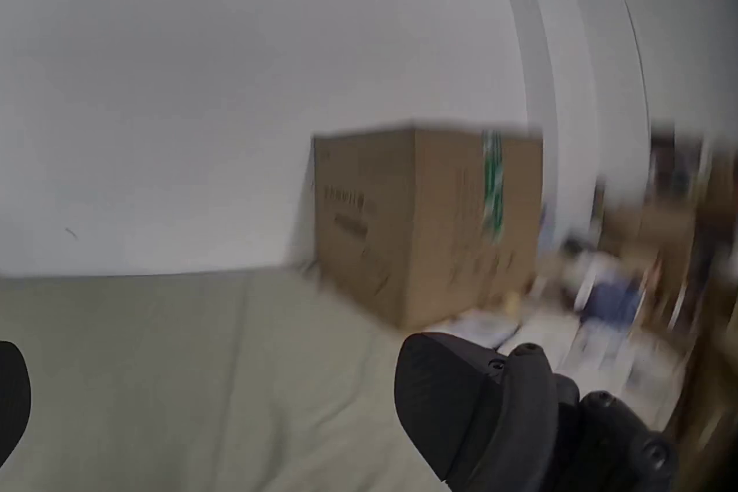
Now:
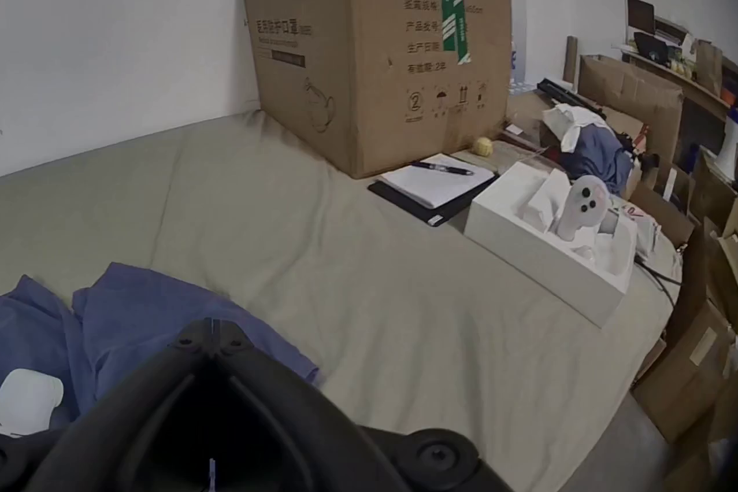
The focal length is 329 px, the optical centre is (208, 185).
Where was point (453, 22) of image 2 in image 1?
[493, 203]
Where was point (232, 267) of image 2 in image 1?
[298, 404]
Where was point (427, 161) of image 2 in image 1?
[463, 315]
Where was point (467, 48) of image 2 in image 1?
[502, 222]
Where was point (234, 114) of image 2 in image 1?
[292, 265]
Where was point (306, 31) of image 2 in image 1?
[371, 207]
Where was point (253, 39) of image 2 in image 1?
[317, 199]
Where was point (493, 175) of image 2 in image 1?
[517, 325]
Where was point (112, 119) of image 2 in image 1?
[182, 252]
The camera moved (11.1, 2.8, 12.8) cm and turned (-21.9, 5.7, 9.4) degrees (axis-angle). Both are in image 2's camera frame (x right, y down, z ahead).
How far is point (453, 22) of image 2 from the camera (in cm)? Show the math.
Same point in image 1: (493, 203)
Lens distortion: too large to triangulate
Depth by eye ≈ 50.3 cm
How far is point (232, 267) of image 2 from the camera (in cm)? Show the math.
Same point in image 1: (298, 404)
Lens distortion: too large to triangulate
Depth by eye ≈ 46.6 cm
